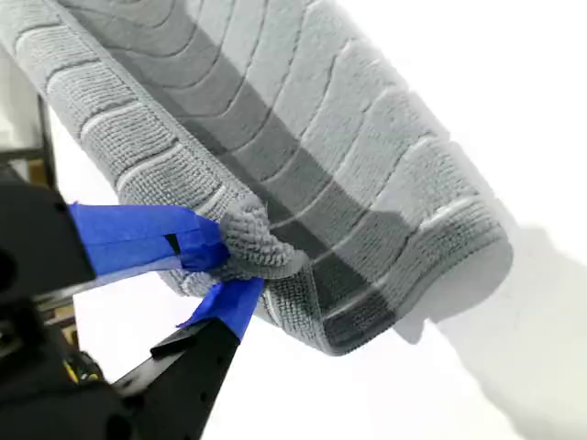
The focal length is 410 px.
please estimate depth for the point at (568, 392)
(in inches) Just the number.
5.6
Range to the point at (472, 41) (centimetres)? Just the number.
13.8
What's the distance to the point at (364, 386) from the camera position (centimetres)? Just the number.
21.7
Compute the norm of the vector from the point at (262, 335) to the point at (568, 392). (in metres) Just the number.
0.182
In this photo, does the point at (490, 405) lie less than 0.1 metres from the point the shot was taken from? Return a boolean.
False
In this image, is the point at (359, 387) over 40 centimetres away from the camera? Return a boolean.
False
